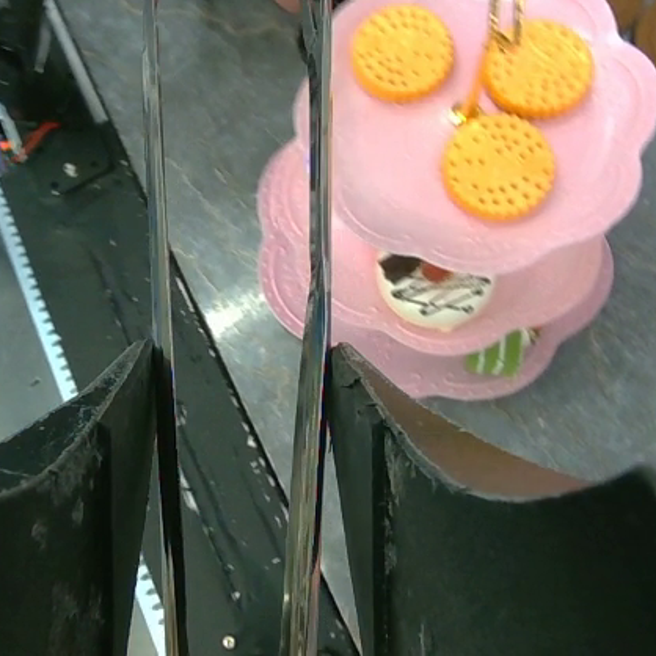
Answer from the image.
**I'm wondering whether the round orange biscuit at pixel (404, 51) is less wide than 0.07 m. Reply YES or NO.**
YES

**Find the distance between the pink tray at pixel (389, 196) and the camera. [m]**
I'd estimate 0.281 m.

